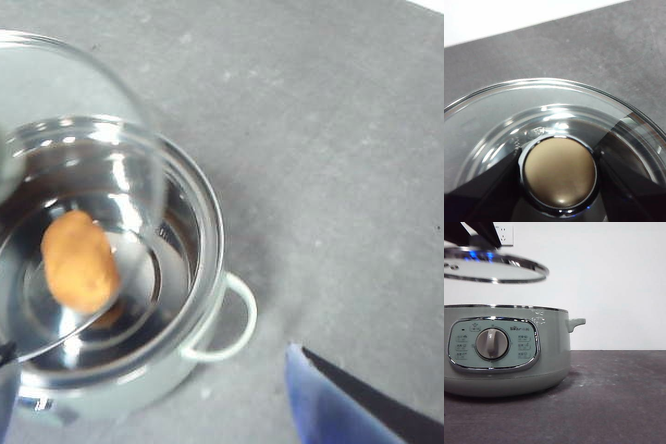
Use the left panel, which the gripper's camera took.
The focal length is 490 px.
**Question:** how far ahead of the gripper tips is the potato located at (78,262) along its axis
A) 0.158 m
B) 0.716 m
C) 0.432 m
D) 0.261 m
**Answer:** D

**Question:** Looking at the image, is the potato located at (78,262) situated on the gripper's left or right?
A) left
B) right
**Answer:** A

